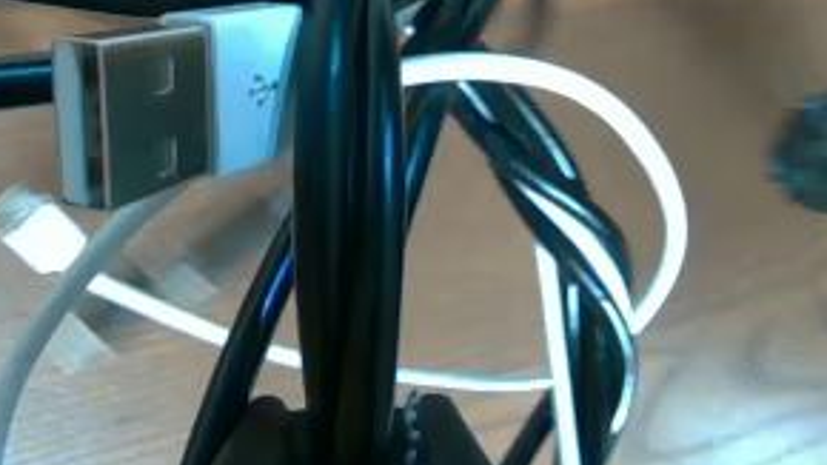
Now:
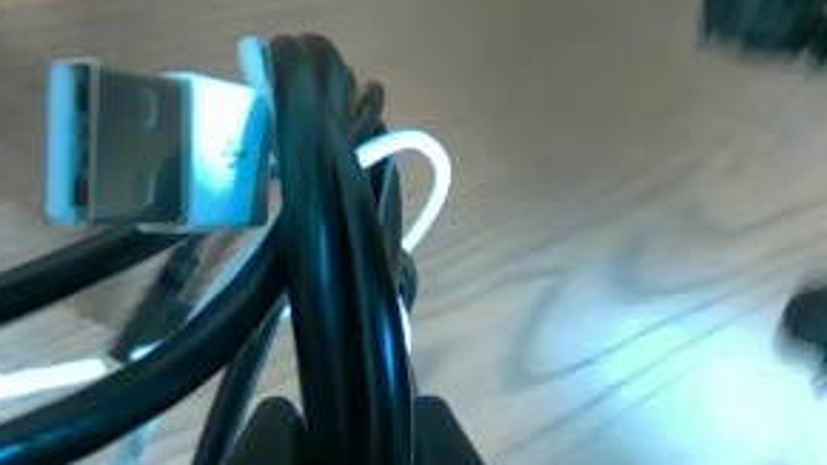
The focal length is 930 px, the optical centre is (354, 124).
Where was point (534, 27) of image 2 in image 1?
[670, 110]
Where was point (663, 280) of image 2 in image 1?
[789, 374]
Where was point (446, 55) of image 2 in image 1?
[583, 130]
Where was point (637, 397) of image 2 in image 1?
out of view
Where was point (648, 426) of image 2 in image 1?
out of view
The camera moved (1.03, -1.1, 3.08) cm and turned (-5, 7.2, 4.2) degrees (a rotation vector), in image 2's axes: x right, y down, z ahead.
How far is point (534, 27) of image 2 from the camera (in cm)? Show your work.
Same point in image 1: (670, 110)
Lens distortion: small
Corrected for the turn = (670, 110) rotated by (5, -7.2, -4.2) degrees = (541, 12)
Disparity in y = 12 − 27 = -15 px
Pixels from centre = 12 − 124 = -112 px
Depth = (focal length × move down − pixels from centre × move ahead) / disparity = (930 × (-1.1) − (-112) × 3.08) / (-15) = (-1023 − (-344.96)) / (-15) = -678.04 / (-15) = 45.2 cm
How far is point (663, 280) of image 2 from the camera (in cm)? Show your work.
Same point in image 1: (789, 374)
Lens distortion: small
Corrected for the turn = (789, 374) rotated by (5, -7.2, -4.2) degrees = (661, 253)
Disparity in y = 253 − 280 = -27 px
Pixels from centre = 253 − 124 = 129 px
Depth = (focal length × move down − pixels from centre × move ahead) / disparity = (930 × (-1.1) − 129 × 3.08) / (-27) = (-1023 − 397.32) / (-27) = -1420.32 / (-27) = 52.6 cm
